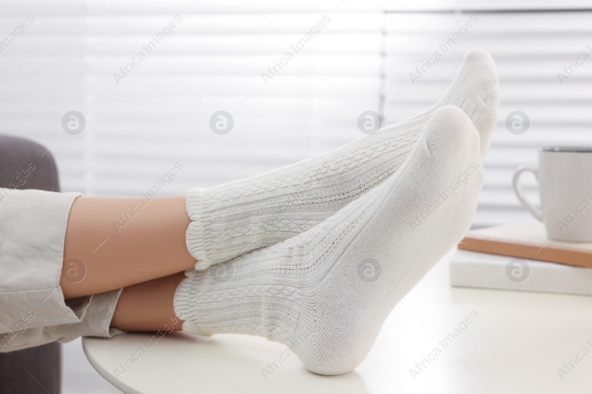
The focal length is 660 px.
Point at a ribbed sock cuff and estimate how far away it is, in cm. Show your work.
Position in the image: (198, 229)
Edge pixels: (194, 188), (202, 269)
Size in the image = √((202 - 194)² + (269 - 188)²) = 81 px
Physical size ≈ 6.9 cm
Depth = focal length × physical size / size in the image = 660 × 6.9 / 81 = 56.2 cm
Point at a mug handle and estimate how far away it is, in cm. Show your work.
Position in the image: (519, 191)
Edge pixels: (519, 166), (540, 221)
Size in the image = √((540 - 519)² + (221 - 166)²) = 59 px
Physical size ≈ 6.5 cm
Depth = focal length × physical size / size in the image = 660 × 6.5 / 59 = 72.7 cm
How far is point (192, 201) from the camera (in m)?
0.57
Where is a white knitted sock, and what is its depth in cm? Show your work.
Position in the image: (347, 257)
Edge pixels: (195, 333), (479, 168)
Size in the image = √((479 - 195)² + (333 - 168)²) = 328 px
Physical size ≈ 25.4 cm
Depth = focal length × physical size / size in the image = 660 × 25.4 / 328 = 51.1 cm
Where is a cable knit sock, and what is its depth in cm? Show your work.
Position in the image: (325, 177)
Edge pixels: (188, 248), (495, 87)
Size in the image = √((495 - 188)² + (248 - 87)²) = 347 px
Physical size ≈ 30.5 cm
Depth = focal length × physical size / size in the image = 660 × 30.5 / 347 = 58.0 cm
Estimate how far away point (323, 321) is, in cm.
50.6
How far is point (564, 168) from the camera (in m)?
0.66
